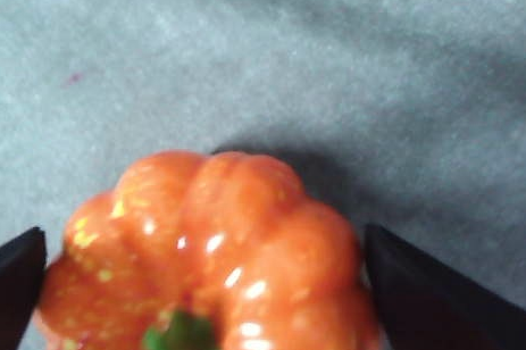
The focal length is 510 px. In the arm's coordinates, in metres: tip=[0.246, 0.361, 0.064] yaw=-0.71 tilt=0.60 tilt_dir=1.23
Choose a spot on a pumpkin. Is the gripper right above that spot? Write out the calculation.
Pumpkin: pixel (208, 281)
Spot straight below the gripper: (209, 243)
Error right in the image ≈ 0.006 m
Error up in the image ≈ -0.005 m
Image right, in the arm's axes = (cos(yaw), sin(yaw)) = (cos(-0.71), sin(-0.71)) = (0.758, -0.652)
Image up, in the arm's axes = (-sin(yaw), cos(yaw)) = (0.652, 0.758)
Move = error right × image right + error up × image up = 0.006 × (0.758, -0.652) + (-0.005) × (0.652, 0.758) = (0.001, -0.008) m
Target = tip + move = (0.246, 0.361) + (0.001, -0.008) = (0.247, 0.353) m
Distance to move = √(0.001² + (-0.008)²) = 0.008 m
Lined up (within 0.02 m)? 0.008 < 0.02, so yes
